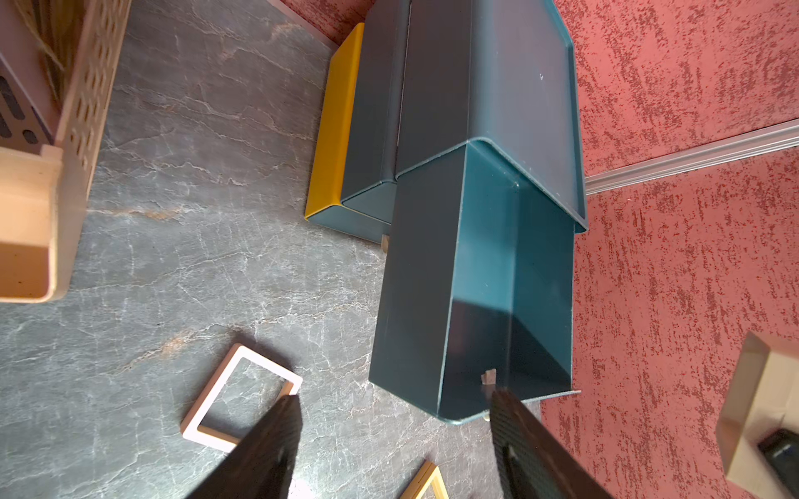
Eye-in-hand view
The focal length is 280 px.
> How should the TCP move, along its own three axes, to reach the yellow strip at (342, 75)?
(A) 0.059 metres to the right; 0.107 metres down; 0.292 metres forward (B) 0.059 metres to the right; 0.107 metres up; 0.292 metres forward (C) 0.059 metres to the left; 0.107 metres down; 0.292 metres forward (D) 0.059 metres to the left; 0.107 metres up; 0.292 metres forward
(D)
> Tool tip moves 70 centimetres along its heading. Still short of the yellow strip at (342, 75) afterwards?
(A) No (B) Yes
(A)
